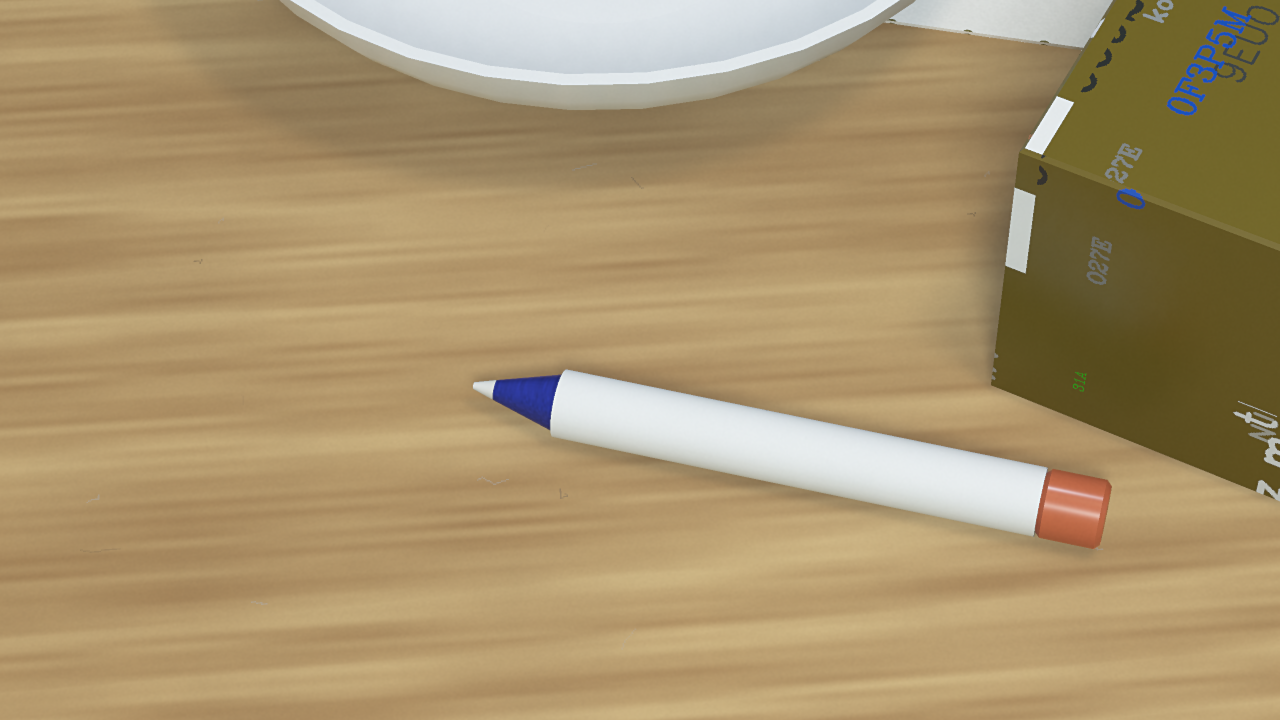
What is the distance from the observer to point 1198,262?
61.8cm

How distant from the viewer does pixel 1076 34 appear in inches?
28.95

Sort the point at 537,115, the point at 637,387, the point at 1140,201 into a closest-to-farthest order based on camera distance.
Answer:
the point at 1140,201
the point at 637,387
the point at 537,115

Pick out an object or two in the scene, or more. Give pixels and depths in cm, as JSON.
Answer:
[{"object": "marker", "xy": [812, 455], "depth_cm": 65.1}]

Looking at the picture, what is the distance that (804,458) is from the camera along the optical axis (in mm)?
651

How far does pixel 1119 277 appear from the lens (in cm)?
63.2

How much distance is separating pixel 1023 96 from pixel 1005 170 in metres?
0.02

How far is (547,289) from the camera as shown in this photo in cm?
69.3

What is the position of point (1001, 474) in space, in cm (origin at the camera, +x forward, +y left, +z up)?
(64.6, -6.9, -2.2)

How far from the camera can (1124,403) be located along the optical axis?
0.66m

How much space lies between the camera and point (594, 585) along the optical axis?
0.65 metres

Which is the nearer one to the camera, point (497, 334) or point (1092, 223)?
point (1092, 223)

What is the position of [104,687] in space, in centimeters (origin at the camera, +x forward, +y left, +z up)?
(63.4, 10.0, -6.1)

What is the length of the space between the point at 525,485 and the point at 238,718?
0.245 ft

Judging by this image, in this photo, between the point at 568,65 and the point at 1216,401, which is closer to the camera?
the point at 1216,401

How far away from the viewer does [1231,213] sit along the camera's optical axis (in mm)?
610

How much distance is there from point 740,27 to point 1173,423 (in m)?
0.14

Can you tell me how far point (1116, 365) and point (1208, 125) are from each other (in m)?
0.05
